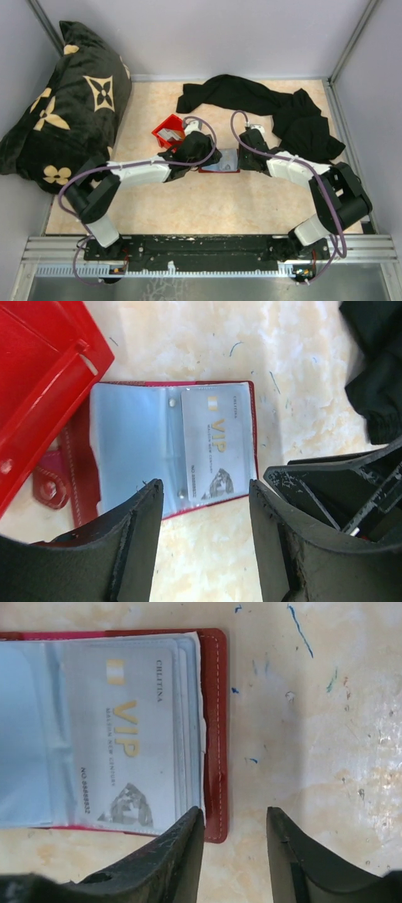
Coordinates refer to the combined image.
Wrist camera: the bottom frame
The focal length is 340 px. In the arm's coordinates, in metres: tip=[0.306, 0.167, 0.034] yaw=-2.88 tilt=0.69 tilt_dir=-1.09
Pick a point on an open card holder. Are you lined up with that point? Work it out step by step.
Open card holder: at (216, 718)
Spot straight below the gripper: (244, 798)
Error right in the picture ~ -0.012 m
Error up in the picture ~ 0.040 m
Picture right, in the arm's axes = (cos(yaw), sin(yaw)) = (cos(-2.88), sin(-2.88)) = (-0.966, -0.259)
Picture up, in the arm's axes = (-sin(yaw), cos(yaw)) = (0.259, -0.966)
Move = error right * picture right + error up * picture up = -0.012 * (-0.966, -0.259) + 0.040 * (0.259, -0.966) = (0.022, -0.036) m
New position = tip + move = (0.306, 0.167) + (0.022, -0.036) = (0.328, 0.131) m
Distance to move = sqrt(0.022**2 + (-0.036)**2) = 0.042 m
Lined up (within 0.02 m)? 0.042 >= 0.02, so no
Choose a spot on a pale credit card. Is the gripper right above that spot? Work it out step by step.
Pale credit card: at (122, 745)
Spot straight below the gripper: (244, 798)
Error right in the picture ~ -0.057 m
Error up in the picture ~ 0.028 m
Picture right, in the arm's axes = (cos(yaw), sin(yaw)) = (cos(-2.88), sin(-2.88)) = (-0.966, -0.259)
Picture up, in the arm's axes = (-sin(yaw), cos(yaw)) = (0.259, -0.966)
Move = error right * picture right + error up * picture up = -0.057 * (-0.966, -0.259) + 0.028 * (0.259, -0.966) = (0.062, -0.012) m
New position = tip + move = (0.306, 0.167) + (0.062, -0.012) = (0.368, 0.155) m
Distance to move = sqrt(0.062**2 + (-0.012)**2) = 0.063 m
Lined up (within 0.02 m)? 0.063 >= 0.02, so no
